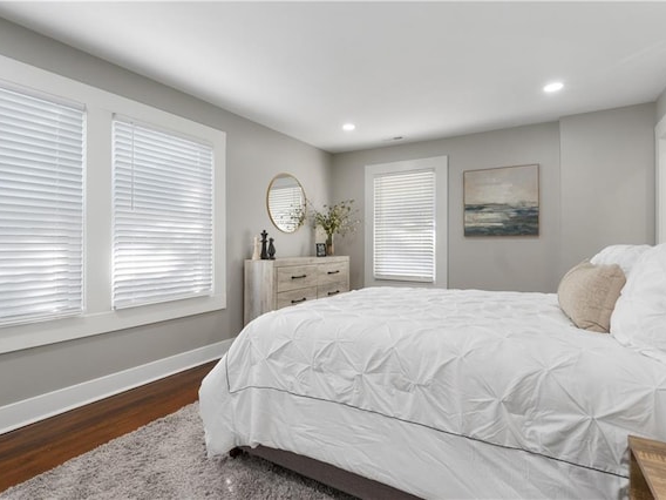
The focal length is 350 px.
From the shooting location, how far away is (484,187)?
442 cm

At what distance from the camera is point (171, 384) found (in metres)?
3.00

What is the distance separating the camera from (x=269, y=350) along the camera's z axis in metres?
1.74

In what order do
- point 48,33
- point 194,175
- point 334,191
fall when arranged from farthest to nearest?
point 334,191, point 194,175, point 48,33

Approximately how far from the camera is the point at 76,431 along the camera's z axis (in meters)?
2.22

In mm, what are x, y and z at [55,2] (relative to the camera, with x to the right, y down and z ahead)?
(-1631, -1452, 2078)

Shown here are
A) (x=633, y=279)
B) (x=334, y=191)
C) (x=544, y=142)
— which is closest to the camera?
(x=633, y=279)

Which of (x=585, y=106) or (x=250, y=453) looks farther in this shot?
(x=585, y=106)

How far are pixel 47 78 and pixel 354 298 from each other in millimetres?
2578

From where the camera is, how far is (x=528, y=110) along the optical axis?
373cm

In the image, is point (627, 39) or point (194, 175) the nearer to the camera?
point (627, 39)

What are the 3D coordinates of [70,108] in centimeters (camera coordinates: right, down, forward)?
(-189, -102, 255)

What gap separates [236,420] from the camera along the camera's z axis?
1.76 meters

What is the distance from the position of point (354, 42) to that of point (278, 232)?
2.52 metres

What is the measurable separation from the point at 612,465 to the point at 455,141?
4.20m

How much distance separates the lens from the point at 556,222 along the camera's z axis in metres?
4.05

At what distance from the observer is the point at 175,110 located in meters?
3.27

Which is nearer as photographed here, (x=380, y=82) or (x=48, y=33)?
(x=48, y=33)

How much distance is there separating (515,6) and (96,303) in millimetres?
3471

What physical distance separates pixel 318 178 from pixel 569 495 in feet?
15.3

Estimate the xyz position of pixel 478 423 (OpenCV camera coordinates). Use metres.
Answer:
(0.52, 0.62, 1.26)

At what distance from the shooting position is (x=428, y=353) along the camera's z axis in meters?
1.40

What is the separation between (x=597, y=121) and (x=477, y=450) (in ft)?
12.9
